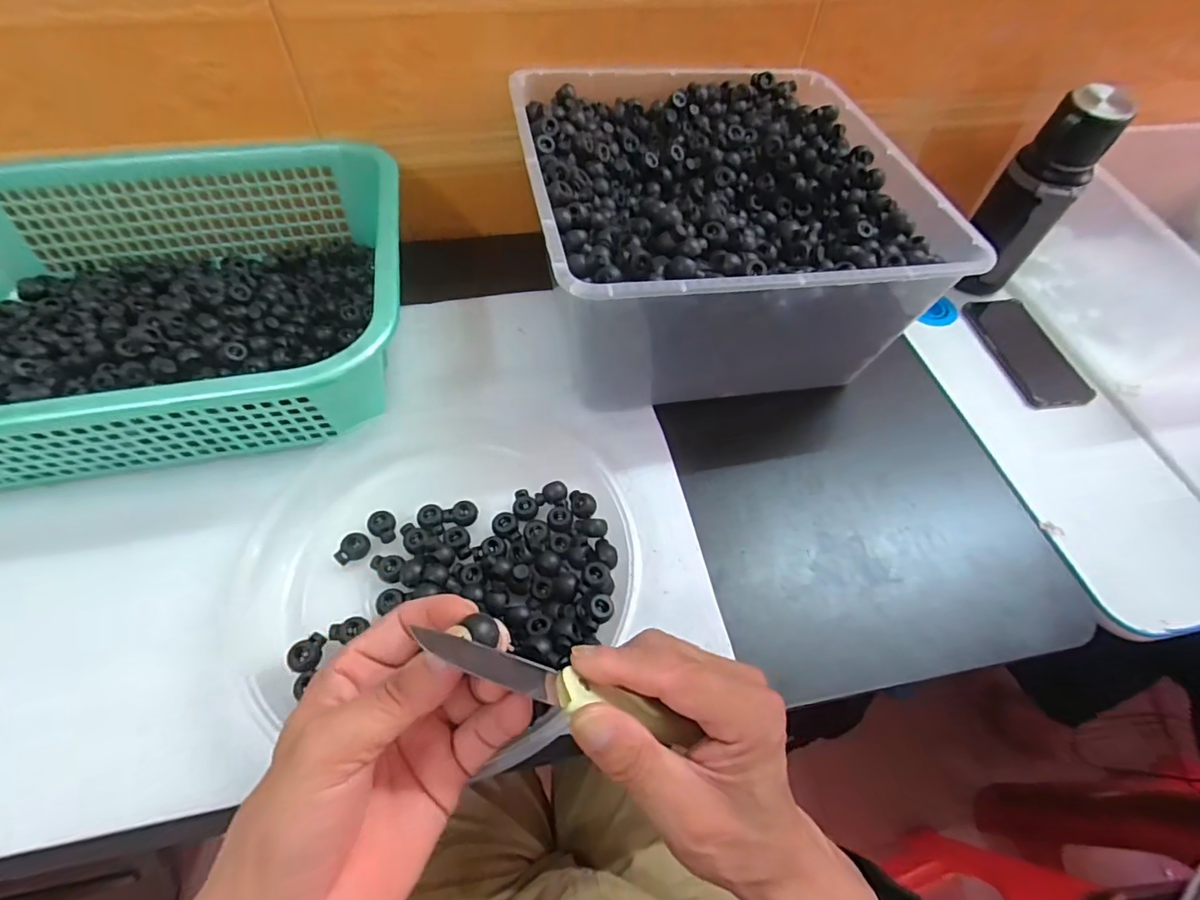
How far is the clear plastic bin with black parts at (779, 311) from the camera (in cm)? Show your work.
Endpoints: (547, 247), (993, 250)
Actual span ≈ 38.6 cm
Span in the image = √((993 − 547)² + (250 − 247)²) = 446 px
Focal length ≈ 550 px
Depth = focal length × actual span / span in the image = 550 × 38.6 / 446 = 47.6 cm
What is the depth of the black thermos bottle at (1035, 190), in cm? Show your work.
Endpoints: (1121, 89), (956, 288)
Actual span ≈ 29.8 cm
Span in the image = √((1121 − 956)² + (288 − 89)²) = 259 px
Depth = focal length × actual span / span in the image = 550 × 29.8 / 259 = 63.3 cm
